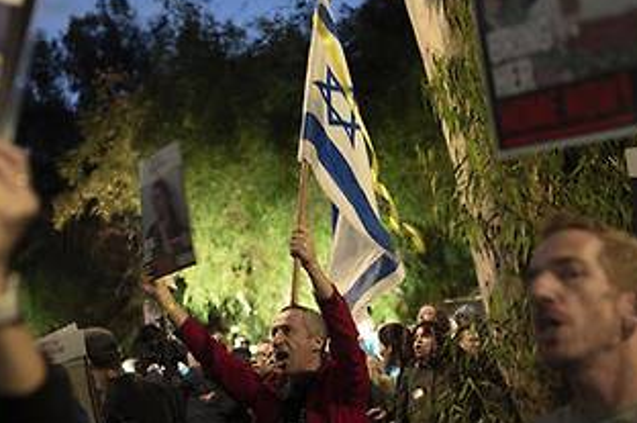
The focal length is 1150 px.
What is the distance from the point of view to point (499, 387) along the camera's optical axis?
691cm

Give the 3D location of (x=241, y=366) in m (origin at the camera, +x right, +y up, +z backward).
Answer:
(-0.39, -0.79, -5.85)

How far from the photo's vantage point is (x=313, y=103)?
644 cm

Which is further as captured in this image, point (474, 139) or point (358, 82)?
point (358, 82)

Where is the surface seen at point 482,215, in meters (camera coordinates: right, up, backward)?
(0.92, -0.03, -6.51)

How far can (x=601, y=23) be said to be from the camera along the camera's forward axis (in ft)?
7.62

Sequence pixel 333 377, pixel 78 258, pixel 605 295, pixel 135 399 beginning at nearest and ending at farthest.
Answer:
pixel 605 295 < pixel 333 377 < pixel 135 399 < pixel 78 258

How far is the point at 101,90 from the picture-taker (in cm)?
2991

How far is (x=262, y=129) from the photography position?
28450 mm

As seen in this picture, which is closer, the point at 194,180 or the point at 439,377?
the point at 439,377

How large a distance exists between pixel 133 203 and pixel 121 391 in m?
21.7

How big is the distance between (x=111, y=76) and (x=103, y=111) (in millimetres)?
911

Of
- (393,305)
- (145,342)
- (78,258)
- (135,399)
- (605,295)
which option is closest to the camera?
(605,295)

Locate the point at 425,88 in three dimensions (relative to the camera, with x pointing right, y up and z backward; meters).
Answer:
(0.62, 0.71, -6.80)

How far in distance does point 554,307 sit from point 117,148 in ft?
88.6

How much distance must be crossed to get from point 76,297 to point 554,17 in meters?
39.6

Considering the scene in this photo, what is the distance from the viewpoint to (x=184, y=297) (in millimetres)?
27652

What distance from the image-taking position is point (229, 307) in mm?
28179

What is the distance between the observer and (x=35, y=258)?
41.8 m

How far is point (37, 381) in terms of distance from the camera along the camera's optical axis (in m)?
1.97

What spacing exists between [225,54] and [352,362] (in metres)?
24.4

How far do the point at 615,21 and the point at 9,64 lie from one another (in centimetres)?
118

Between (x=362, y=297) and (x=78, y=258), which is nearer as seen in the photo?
(x=362, y=297)
